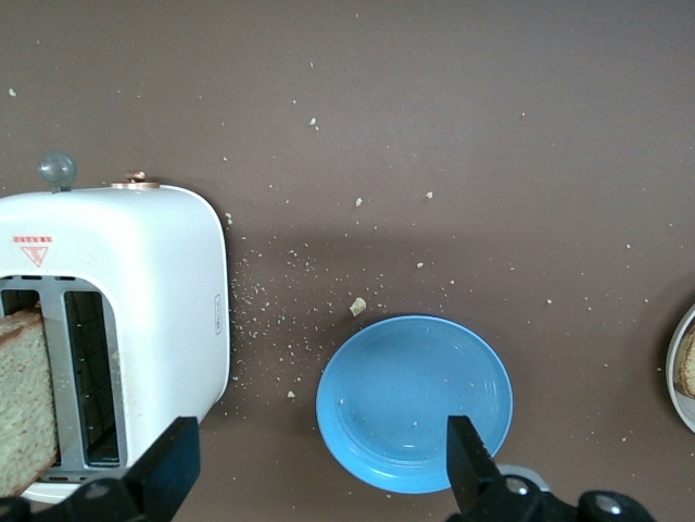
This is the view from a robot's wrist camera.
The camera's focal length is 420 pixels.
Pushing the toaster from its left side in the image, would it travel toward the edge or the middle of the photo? the middle
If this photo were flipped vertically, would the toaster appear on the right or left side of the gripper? left
